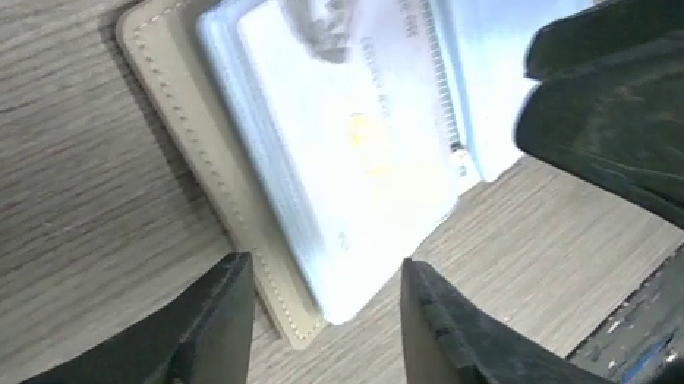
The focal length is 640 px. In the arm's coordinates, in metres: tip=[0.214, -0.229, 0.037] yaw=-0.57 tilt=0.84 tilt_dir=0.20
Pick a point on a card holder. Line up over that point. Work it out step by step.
Card holder: pixel (368, 46)
Where the gripper would land: (293, 253)
Offset right in the picture: about 0.026 m
Offset up in the picture: about 0.049 m
Picture right, in the arm's axes = (cos(yaw), sin(yaw)) = (cos(-0.57), sin(-0.57)) = (0.842, -0.540)
Picture up, in the arm's axes = (-sin(yaw), cos(yaw)) = (0.540, 0.842)
Move = offset right * picture right + offset up * picture up = 0.026 * (0.842, -0.540) + 0.049 * (0.540, 0.842) = (0.048, 0.027) m
New position = tip + move = (0.214, -0.229) + (0.048, 0.027) = (0.262, -0.202) m
Distance to move = sqrt(0.048^2 + 0.027^2) = 0.055 m
Lined up already (within 0.02 m)? 0.055 >= 0.02, so no
